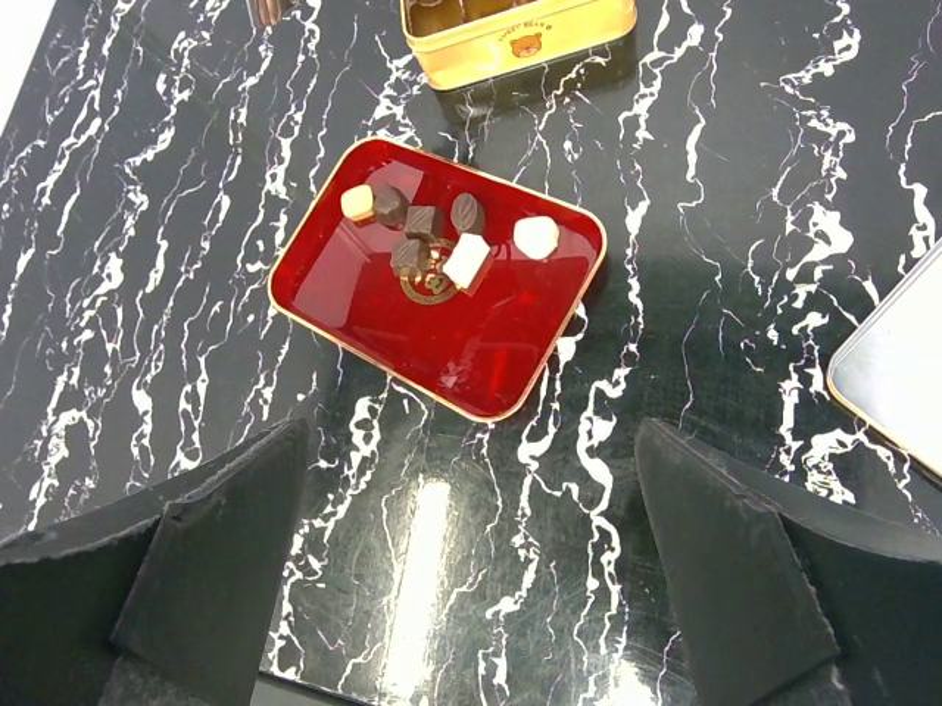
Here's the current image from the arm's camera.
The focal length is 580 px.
1. For avoiding the gold tin located at (545, 30), which lateral direction is correct for the gripper?
a) left b) right
a
2. Quick one: in the image, is the gold tin located at (545, 30) down or up from the glossy red tray located at (476, 349)?
a) down b) up
b
